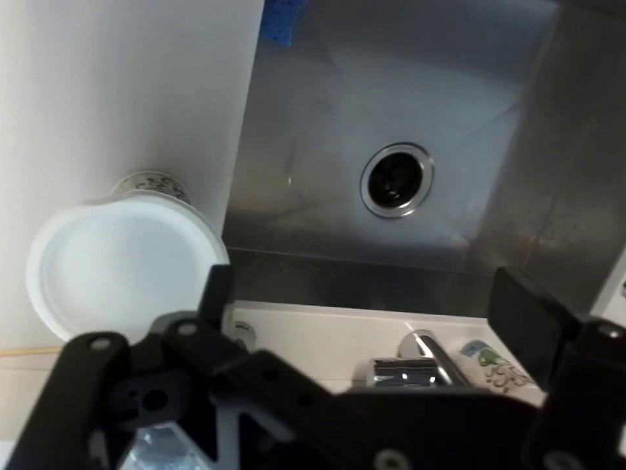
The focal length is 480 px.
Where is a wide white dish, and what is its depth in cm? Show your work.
Pixel: (124, 261)
Edges: (26, 291), (224, 249)
Span in pixels = sqrt((224 - 26)**2 + (291 - 249)**2) = 202 px
Actual span ~ 15.2 cm
Depth = focal length * actual span / span in pixels = 480 * 15.2 / 202 = 36.1 cm
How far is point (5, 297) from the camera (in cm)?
49.6
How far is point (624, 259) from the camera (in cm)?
69.1
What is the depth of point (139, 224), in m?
0.358
